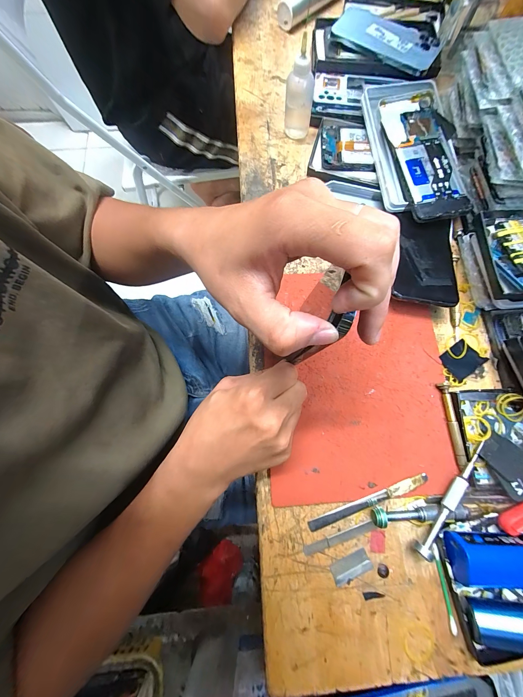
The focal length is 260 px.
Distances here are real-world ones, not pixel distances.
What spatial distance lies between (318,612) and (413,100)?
23.82 inches

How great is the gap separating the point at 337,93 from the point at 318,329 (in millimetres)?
437

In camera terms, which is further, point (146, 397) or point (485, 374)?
point (146, 397)

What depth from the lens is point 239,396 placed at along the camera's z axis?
211 mm

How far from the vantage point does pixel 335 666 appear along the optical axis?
0.784ft

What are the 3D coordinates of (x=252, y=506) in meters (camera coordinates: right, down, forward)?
(-0.011, 0.250, 0.425)

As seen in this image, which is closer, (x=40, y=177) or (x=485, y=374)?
(x=40, y=177)

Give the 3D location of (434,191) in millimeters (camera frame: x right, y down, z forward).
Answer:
(214, -193, 301)

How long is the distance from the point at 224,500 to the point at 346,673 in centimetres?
22.6

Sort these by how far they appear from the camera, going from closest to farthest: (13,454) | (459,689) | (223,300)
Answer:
1. (223,300)
2. (13,454)
3. (459,689)

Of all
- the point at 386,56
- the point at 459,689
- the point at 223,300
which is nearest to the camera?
the point at 223,300

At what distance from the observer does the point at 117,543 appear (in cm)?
22.9

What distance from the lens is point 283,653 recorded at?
0.797ft

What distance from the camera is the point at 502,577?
21.8cm

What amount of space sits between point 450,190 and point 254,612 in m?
0.635

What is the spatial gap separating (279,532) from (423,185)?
0.424 meters

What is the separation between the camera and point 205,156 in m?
0.647

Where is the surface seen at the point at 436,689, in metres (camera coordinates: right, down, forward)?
(0.157, 0.302, 0.236)

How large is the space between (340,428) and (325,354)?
81 mm

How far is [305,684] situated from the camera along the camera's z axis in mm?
237

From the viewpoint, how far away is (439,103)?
12.60 inches

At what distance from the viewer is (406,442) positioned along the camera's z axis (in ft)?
0.898

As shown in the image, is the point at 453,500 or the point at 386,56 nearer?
the point at 453,500
